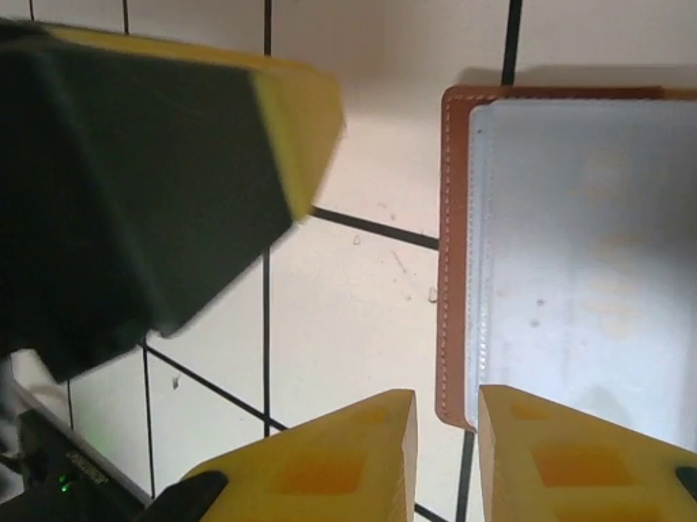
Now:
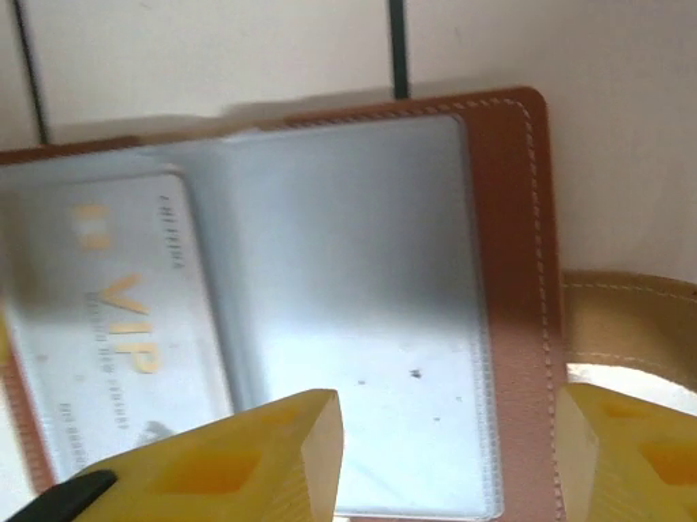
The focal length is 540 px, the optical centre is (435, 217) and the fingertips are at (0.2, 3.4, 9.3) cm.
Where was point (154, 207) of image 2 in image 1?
[690, 166]
